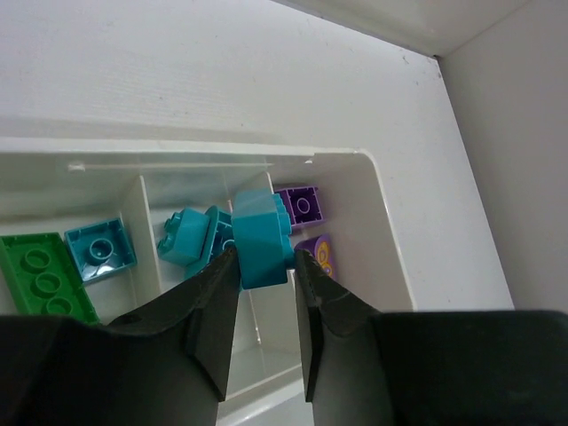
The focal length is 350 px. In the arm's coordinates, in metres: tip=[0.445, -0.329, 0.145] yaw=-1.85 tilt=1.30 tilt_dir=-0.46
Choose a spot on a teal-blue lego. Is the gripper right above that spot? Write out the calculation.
Teal-blue lego: pixel (263, 238)
Where the gripper would land: (272, 255)
Offset right in the picture ~ -0.010 m
Offset up in the picture ~ 0.003 m
Picture right, in the arm's axes = (cos(yaw), sin(yaw)) = (cos(-1.85), sin(-1.85)) = (-0.276, -0.961)
Picture up, in the arm's axes = (-sin(yaw), cos(yaw)) = (0.961, -0.276)
Move = offset right * picture right + offset up * picture up = -0.010 * (-0.276, -0.961) + 0.003 * (0.961, -0.276) = (0.006, 0.009) m
Target = tip + move = (0.445, -0.329) + (0.006, 0.009) = (0.451, -0.320) m
Distance to move = sqrt(0.006**2 + 0.009**2) = 0.011 m
Lined up (within 0.02 m)? 0.011 < 0.02, so yes
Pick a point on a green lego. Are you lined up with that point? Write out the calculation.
Green lego: pixel (40, 275)
Where the gripper would land: (272, 255)
Offset right in the picture ~ -0.084 m
Offset up in the picture ~ -0.002 m
Picture right, in the arm's axes = (cos(yaw), sin(yaw)) = (cos(-1.85), sin(-1.85)) = (-0.276, -0.961)
Picture up, in the arm's axes = (-sin(yaw), cos(yaw)) = (0.961, -0.276)
Move = offset right * picture right + offset up * picture up = -0.084 * (-0.276, -0.961) + (-0.002) * (0.961, -0.276) = (0.021, 0.081) m
Target = tip + move = (0.445, -0.329) + (0.021, 0.081) = (0.466, -0.248) m
Distance to move = sqrt(0.021**2 + 0.081**2) = 0.084 m
Lined up (within 0.02 m)? 0.084 >= 0.02, so no
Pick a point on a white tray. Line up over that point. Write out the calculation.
White tray: pixel (387, 232)
Where the gripper would land: (272, 255)
Offset right in the picture ~ 0.134 m
Offset up in the picture ~ 0.046 m
Picture right, in the arm's axes = (cos(yaw), sin(yaw)) = (cos(-1.85), sin(-1.85)) = (-0.276, -0.961)
Picture up, in the arm's axes = (-sin(yaw), cos(yaw)) = (0.961, -0.276)
Move = offset right * picture right + offset up * picture up = 0.134 * (-0.276, -0.961) + 0.046 * (0.961, -0.276) = (0.007, -0.141) m
Target = tip + move = (0.445, -0.329) + (0.007, -0.141) = (0.452, -0.470) m
Distance to move = sqrt(0.007**2 + (-0.141)**2) = 0.141 m
Lined up to begin with (within 0.02 m)? 0.141 >= 0.02, so no
